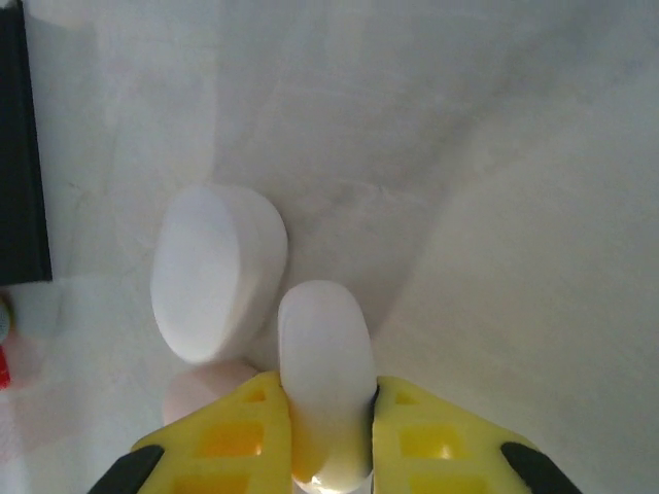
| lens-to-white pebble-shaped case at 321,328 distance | 8.4 cm |
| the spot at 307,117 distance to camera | 12.3 cm |
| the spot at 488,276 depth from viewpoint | 9.5 cm |
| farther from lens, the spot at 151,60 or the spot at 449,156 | the spot at 151,60 |
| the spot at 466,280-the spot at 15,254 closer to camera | the spot at 466,280 |
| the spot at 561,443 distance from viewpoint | 8.9 cm |
